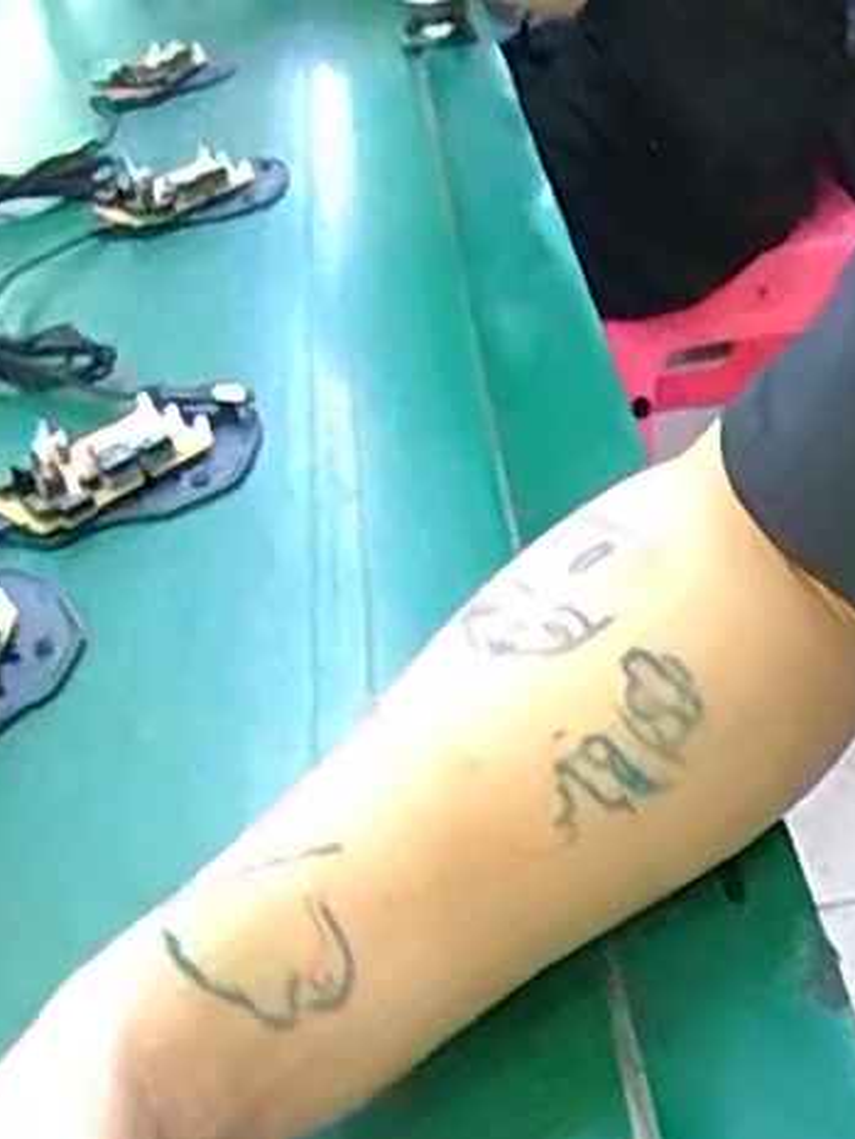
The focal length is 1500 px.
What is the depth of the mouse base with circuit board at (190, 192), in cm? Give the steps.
Edge pixels: (92, 211), (286, 167)
Physical size ≈ 10.7 cm
Size in the image = sqrt((286 - 92)^2 + (211 - 167)^2) = 199 px
Distance from the camera = focal length * physical size / size in the image = 1500 * 10.7 / 199 = 80.7 cm
